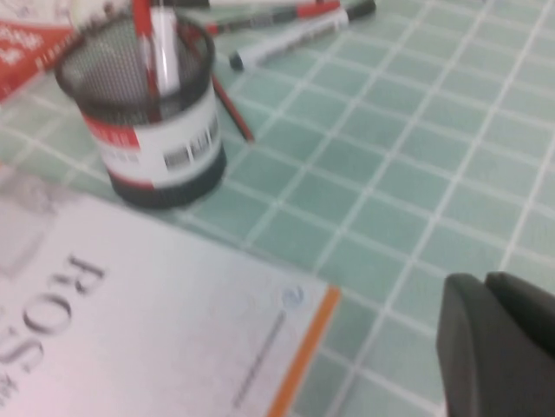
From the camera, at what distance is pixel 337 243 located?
1.128 feet

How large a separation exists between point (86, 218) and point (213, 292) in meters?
0.104

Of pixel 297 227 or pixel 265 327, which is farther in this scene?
pixel 297 227

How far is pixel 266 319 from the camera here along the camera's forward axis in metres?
0.298

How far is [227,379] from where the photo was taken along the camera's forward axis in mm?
276

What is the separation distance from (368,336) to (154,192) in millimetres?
161

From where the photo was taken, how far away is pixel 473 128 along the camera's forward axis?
1.332 ft

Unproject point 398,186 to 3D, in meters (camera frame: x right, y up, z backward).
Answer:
(0.091, 0.020, -0.372)

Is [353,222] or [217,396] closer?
[217,396]

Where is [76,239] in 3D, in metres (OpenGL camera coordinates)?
(-0.123, -0.016, -0.336)

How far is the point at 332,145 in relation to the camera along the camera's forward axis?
0.399 meters

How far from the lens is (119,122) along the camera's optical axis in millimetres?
292

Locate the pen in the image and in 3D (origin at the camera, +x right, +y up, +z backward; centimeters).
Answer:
(162, 52), at (-6.0, 9.0, -29.2)

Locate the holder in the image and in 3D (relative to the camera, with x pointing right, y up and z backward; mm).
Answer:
(148, 113), at (-67, 56, -289)

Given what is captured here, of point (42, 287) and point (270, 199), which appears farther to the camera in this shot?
point (270, 199)

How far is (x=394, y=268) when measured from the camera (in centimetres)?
33.1

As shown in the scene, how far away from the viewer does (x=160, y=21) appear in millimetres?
289

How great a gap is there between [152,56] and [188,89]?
3.0cm

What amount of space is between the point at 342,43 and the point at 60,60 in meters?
0.268
